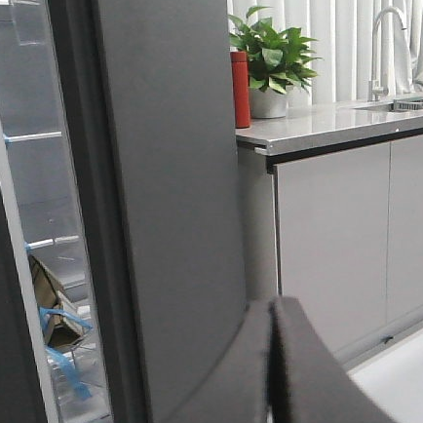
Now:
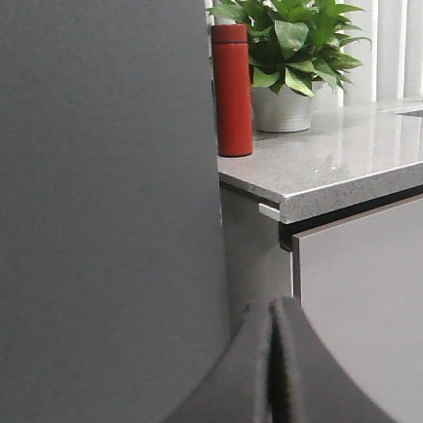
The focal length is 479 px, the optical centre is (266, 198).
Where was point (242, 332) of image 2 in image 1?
on the gripper
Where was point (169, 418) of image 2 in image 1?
on the gripper
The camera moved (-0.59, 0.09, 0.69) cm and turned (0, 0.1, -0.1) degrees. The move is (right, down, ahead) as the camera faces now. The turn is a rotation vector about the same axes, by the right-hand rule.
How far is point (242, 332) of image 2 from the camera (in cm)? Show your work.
In image 1: it moves with the camera, so can't triangulate
Depth ≈ 9.4 cm
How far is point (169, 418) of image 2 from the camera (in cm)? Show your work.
In image 1: it moves with the camera, so can't triangulate
Depth ≈ 6.8 cm
